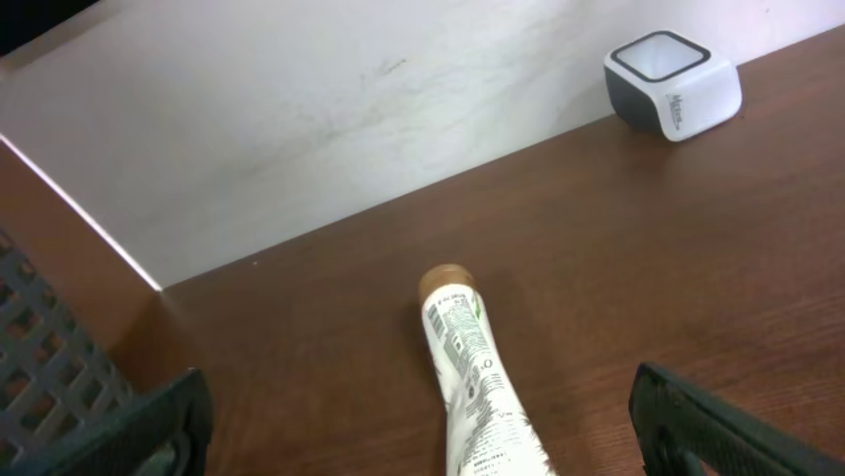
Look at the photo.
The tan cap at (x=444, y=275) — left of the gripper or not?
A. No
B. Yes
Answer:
A
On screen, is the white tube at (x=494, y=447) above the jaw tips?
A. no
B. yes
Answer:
A
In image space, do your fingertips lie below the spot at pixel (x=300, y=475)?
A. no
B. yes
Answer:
A
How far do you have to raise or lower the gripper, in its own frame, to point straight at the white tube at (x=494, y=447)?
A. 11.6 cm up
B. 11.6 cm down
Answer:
B
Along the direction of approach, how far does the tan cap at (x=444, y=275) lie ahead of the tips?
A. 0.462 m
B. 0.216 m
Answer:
B
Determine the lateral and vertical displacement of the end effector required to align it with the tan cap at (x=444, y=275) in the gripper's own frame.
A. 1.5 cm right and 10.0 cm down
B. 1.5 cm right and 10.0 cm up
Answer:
A
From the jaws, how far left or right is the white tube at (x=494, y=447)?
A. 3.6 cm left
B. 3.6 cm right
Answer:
B
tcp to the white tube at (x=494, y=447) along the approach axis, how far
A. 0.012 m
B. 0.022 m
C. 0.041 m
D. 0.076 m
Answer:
D
